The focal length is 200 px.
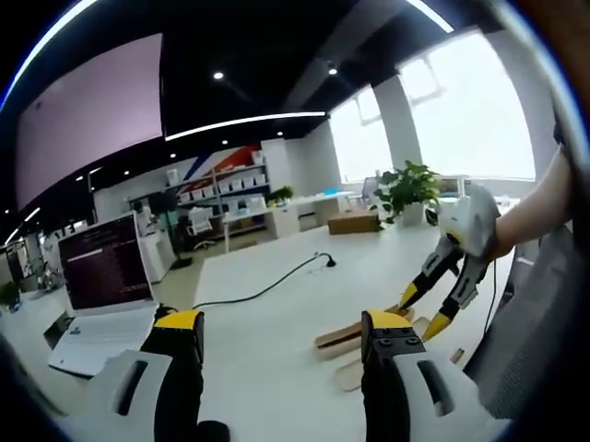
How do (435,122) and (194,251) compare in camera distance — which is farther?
(194,251)

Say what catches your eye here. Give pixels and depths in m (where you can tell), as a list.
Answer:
- case (343,338): 0.349 m
- laptop (103,293)

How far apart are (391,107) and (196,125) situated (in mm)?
4117

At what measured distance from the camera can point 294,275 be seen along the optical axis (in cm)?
72.8

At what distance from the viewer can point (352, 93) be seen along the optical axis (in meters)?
3.352

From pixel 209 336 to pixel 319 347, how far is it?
0.295 meters

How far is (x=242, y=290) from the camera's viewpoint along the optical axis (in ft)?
2.218

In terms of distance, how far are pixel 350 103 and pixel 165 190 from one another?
592.7 cm

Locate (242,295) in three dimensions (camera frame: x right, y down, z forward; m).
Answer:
(-0.160, 0.254, 0.645)

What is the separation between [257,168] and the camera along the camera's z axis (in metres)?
5.863

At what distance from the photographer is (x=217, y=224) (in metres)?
5.502

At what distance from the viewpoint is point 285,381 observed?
0.274m

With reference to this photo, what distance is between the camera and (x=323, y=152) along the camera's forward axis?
5341 mm

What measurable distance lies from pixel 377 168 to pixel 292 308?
12.151 feet

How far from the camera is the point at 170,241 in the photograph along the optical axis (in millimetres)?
4179

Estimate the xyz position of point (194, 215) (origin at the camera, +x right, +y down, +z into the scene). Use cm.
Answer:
(-252.3, -19.9, 486.6)

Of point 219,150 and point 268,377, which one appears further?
point 219,150

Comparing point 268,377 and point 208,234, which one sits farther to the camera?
point 208,234
